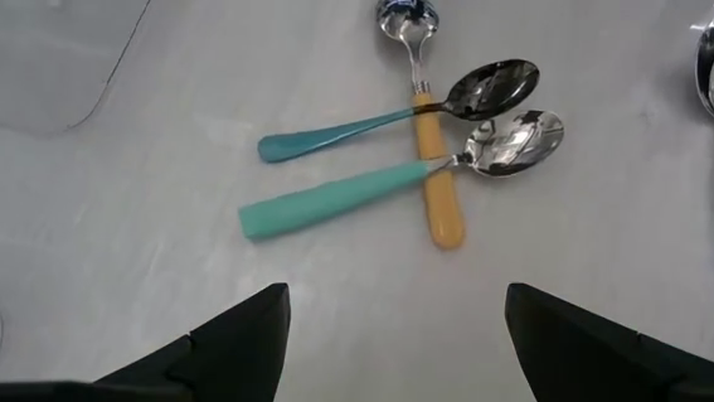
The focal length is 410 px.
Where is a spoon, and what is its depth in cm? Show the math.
Location: (513, 144)
Edges: (240, 215), (563, 131)
Apparent span = √((563 - 240)² + (215 - 131)²) = 334 px
True span ≈ 19.8 cm
Depth = focal length · true span / apparent span = 410 · 19.8 / 334 = 24.3 cm
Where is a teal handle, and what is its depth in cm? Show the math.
Location: (289, 213)
Edges: (241, 226), (428, 172)
Apparent span = √((428 - 241)² + (226 - 172)²) = 195 px
True span ≈ 11.4 cm
Depth = focal length · true span / apparent span = 410 · 11.4 / 195 = 24.0 cm
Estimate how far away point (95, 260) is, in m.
0.239
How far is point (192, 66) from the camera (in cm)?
28.1
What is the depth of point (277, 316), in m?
0.093
